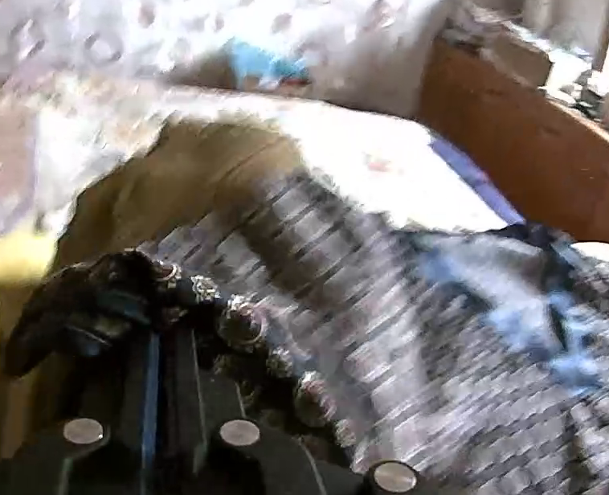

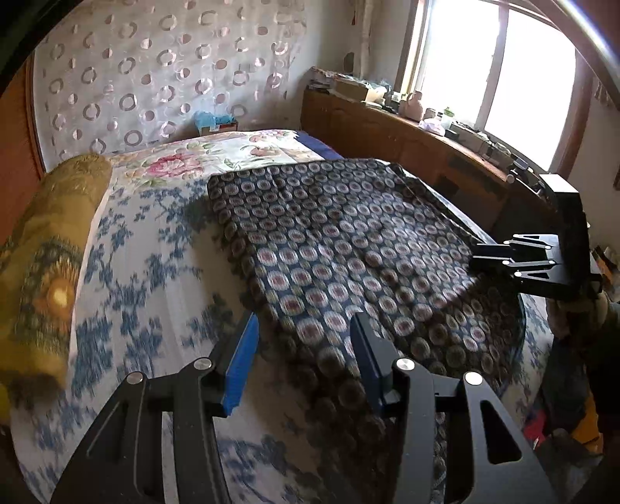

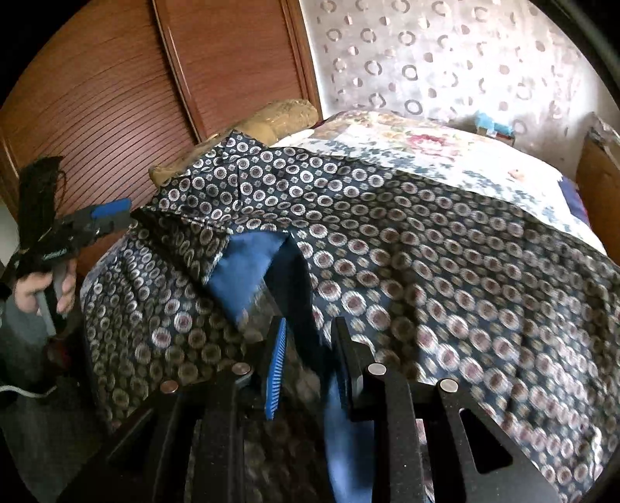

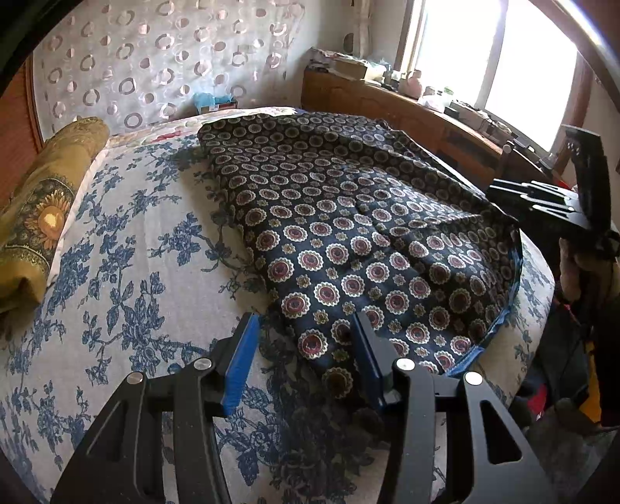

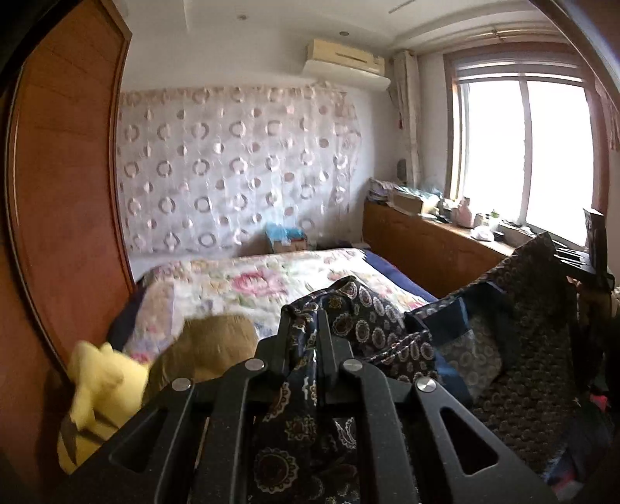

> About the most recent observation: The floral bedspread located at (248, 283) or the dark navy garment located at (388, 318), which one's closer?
dark navy garment
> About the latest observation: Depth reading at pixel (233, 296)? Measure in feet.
3.5
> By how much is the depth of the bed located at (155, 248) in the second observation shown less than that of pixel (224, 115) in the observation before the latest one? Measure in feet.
3.1
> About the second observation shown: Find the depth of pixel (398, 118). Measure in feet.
4.2
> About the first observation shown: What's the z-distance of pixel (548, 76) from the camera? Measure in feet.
5.6
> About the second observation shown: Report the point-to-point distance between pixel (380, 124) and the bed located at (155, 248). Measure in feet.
5.3
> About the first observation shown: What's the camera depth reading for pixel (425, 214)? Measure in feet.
3.7
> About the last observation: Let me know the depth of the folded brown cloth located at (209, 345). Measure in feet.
1.0
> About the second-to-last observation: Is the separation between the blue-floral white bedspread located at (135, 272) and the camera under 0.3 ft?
no
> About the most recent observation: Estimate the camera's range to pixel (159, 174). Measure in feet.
5.2
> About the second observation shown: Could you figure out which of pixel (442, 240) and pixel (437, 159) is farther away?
pixel (437, 159)
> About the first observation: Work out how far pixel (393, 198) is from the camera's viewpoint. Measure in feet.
3.8
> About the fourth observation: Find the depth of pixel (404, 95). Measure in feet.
4.2
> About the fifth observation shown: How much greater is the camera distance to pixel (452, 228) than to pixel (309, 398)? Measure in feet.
4.7
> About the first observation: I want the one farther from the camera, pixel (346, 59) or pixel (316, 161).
pixel (346, 59)
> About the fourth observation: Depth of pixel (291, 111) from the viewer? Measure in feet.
4.2
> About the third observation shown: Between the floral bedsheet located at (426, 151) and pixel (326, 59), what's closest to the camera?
floral bedsheet located at (426, 151)
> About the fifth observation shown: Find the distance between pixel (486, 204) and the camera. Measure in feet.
4.7
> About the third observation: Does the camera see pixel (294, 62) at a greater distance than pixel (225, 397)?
yes
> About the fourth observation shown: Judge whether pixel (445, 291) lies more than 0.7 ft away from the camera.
no
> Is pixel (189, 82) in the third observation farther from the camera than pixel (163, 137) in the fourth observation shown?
no
